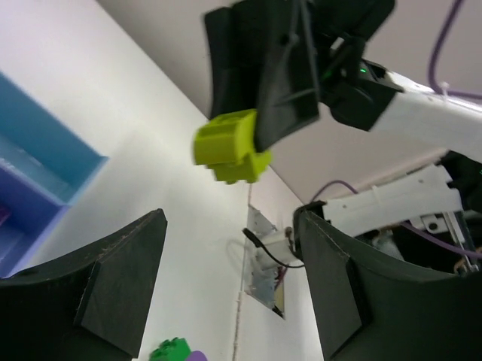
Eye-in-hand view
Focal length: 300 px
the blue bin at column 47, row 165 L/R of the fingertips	Left.
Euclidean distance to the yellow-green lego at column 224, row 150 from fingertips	4.3 cm.
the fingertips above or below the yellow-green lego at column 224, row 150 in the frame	Below.
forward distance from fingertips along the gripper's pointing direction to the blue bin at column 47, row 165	13.8 cm.
